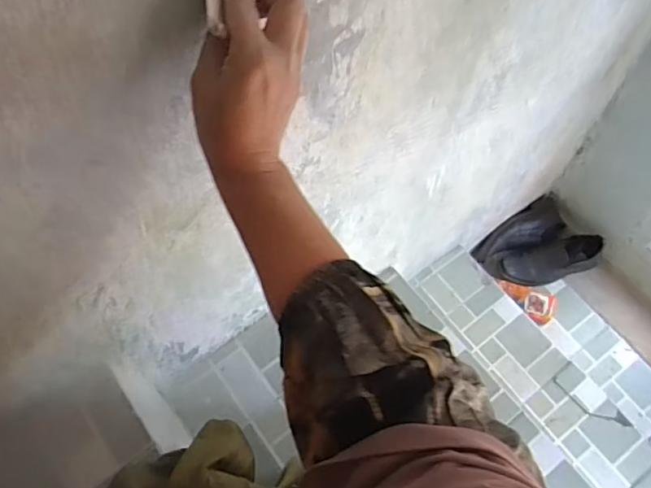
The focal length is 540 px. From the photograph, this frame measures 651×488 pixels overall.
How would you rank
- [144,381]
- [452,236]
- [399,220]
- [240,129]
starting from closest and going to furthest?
[240,129], [144,381], [399,220], [452,236]

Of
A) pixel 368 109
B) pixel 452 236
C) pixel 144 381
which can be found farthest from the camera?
pixel 452 236

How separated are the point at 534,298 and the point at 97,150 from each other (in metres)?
1.316

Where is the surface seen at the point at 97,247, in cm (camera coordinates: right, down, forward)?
(-20.3, 0.3, 48.4)

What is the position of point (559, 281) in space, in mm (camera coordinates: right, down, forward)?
(645, 104, 1501)

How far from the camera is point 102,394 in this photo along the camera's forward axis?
2.086 ft

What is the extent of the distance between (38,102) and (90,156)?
67mm

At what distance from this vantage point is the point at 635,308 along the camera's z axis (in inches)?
57.36

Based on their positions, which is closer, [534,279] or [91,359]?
[91,359]

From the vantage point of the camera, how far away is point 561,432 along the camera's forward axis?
3.804 ft

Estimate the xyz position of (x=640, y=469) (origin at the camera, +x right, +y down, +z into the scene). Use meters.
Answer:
(0.651, 0.466, 1.124)

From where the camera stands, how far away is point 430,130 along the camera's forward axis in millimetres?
739

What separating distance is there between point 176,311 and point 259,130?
38.9 centimetres

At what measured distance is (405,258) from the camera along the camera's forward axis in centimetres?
114.6

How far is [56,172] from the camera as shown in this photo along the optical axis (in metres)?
0.393

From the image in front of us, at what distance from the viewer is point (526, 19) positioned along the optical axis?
666 millimetres

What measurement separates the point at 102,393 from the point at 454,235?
854 mm

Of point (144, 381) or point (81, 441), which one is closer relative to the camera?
point (81, 441)

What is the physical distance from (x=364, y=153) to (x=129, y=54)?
364 millimetres

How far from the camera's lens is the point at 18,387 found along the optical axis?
585mm

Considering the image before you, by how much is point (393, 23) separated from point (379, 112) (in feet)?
0.419

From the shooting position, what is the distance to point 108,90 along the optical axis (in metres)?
0.365
